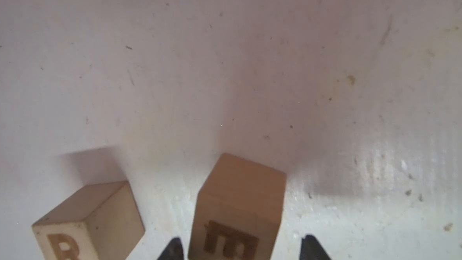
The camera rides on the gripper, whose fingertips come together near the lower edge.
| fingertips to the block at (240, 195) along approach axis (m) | 0.011 |
